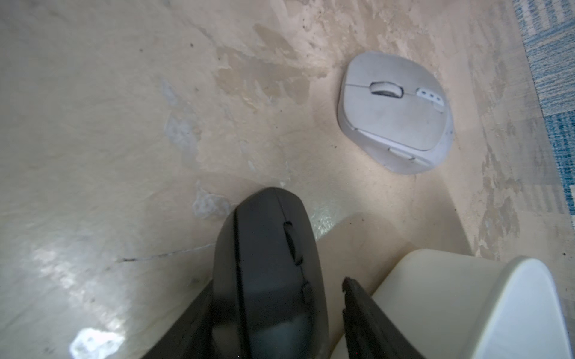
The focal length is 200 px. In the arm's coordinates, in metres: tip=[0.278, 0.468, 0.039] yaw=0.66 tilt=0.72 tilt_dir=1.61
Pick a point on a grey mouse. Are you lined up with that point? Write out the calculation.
Grey mouse: pixel (396, 111)
Where the gripper would land if it went straight down: (266, 275)
Error right in the picture ≈ 0.066 m
Error up in the picture ≈ 0.091 m
Picture right, in the arm's axes = (cos(yaw), sin(yaw)) = (cos(0.66), sin(0.66)) = (0.790, 0.613)
Picture up, in the arm's axes = (-sin(yaw), cos(yaw)) = (-0.613, 0.790)
Move = error right * picture right + error up * picture up = 0.066 * (0.790, 0.613) + 0.091 * (-0.613, 0.790) = (-0.004, 0.112) m
Goal = tip + move = (0.278, 0.468) + (-0.004, 0.112) = (0.274, 0.580) m
Distance to move = sqrt((-0.004)^2 + 0.112^2) = 0.112 m
Lined up (within 0.02 m)? 0.112 >= 0.02, so no
